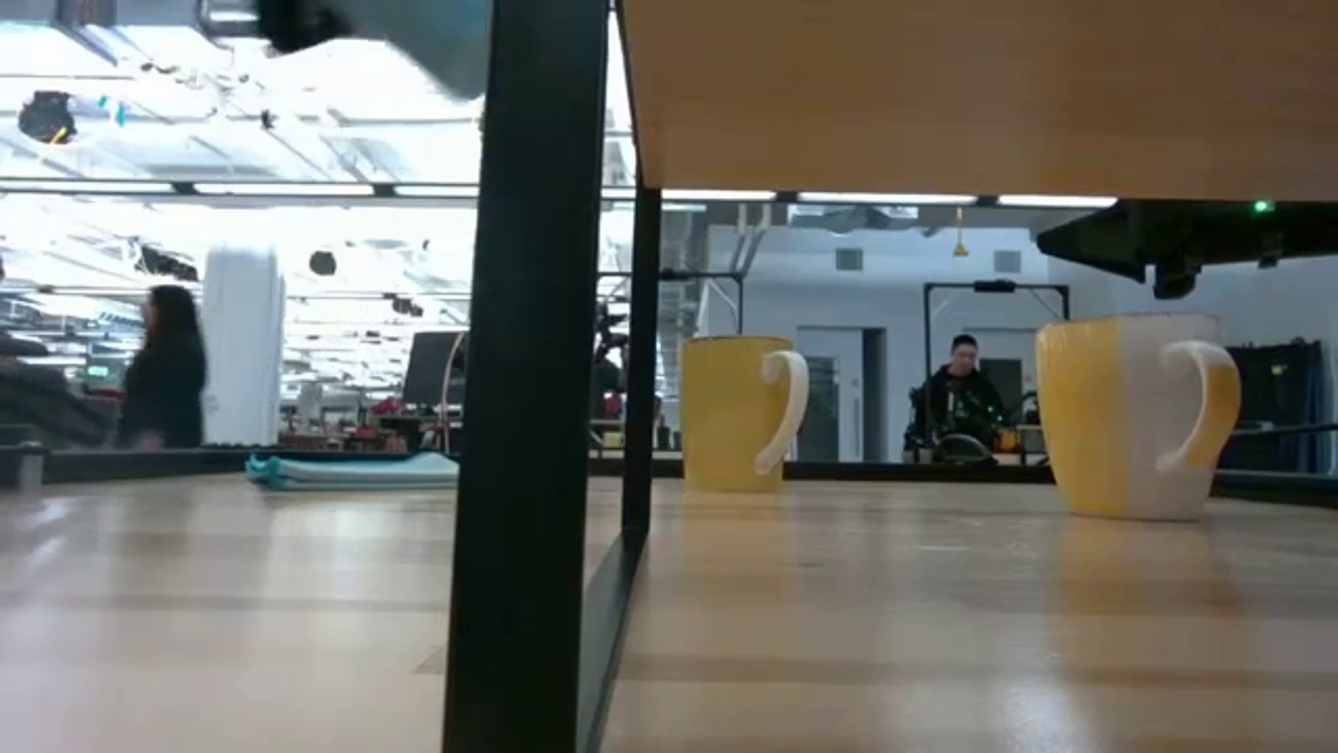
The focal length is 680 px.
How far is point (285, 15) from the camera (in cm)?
40.8
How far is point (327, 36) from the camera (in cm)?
42.1
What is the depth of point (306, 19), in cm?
41.2
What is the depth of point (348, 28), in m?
0.428
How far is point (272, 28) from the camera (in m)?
0.387
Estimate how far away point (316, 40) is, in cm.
41.7
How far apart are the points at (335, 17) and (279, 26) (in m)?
0.048
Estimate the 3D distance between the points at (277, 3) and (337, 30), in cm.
3.6
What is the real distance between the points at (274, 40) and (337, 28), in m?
0.044
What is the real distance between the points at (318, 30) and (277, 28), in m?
0.033
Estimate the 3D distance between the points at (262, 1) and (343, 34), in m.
0.057
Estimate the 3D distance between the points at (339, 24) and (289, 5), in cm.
3.0
